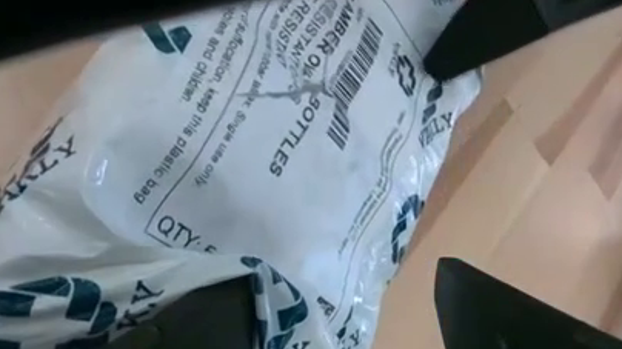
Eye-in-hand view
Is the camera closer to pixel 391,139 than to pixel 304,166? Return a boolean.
false
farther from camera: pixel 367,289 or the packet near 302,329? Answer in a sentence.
Pixel 367,289 is the more distant one.
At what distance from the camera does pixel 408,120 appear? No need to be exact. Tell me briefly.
0.15 metres from the camera.
